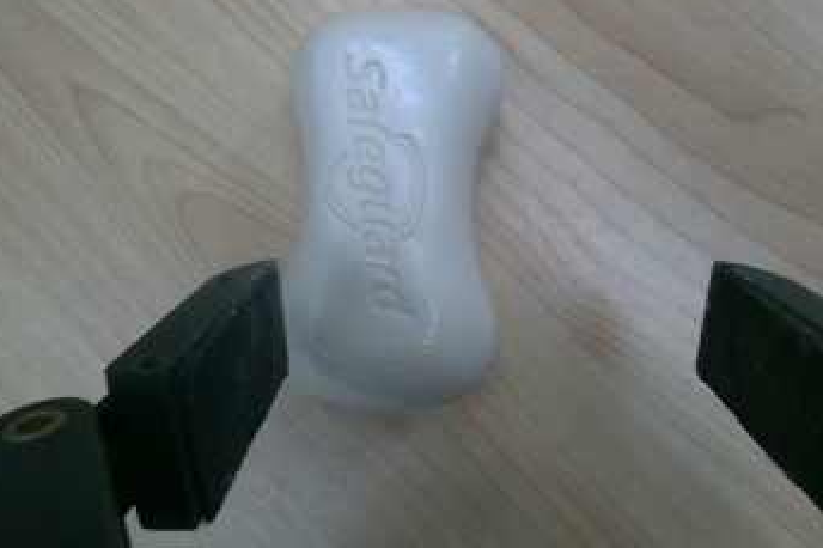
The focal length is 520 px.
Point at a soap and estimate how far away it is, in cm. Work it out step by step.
Position in the image: (393, 199)
Edges: (386, 407), (397, 8)
Size in the image = √((397 − 386)² + (407 − 8)²) = 399 px
Real size ≈ 9.0 cm
Depth = focal length × real size ÷ size in the image = 520 × 9.0 ÷ 399 = 11.7 cm
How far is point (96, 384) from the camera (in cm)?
13.9
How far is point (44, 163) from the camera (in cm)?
14.6
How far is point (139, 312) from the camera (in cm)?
14.1
